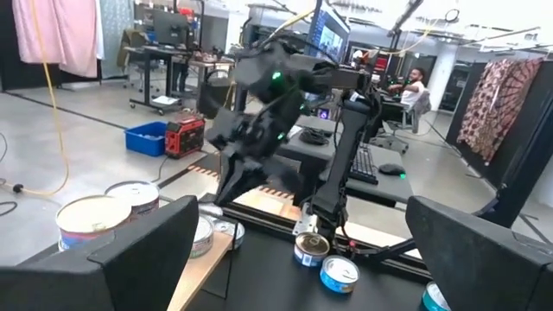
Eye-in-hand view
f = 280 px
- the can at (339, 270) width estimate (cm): 7.9
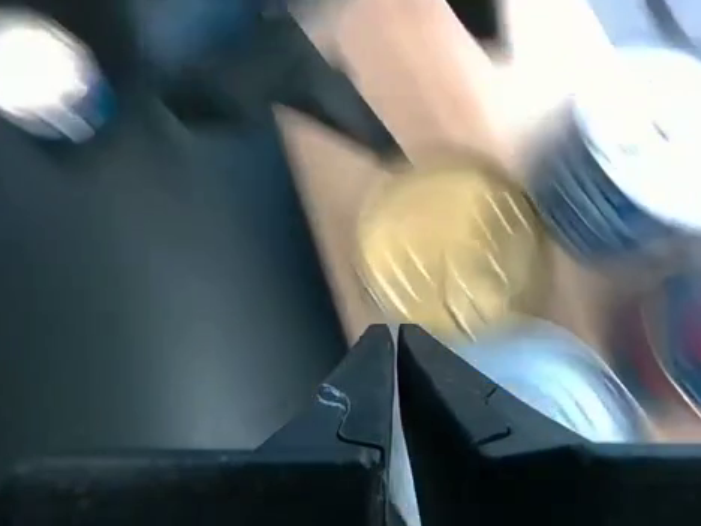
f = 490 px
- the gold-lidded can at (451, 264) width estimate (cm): 9.9
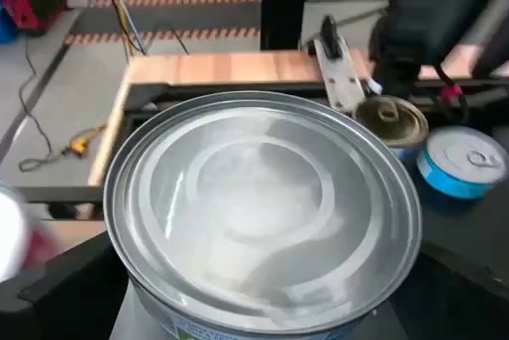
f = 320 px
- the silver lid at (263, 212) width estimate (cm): 8.2
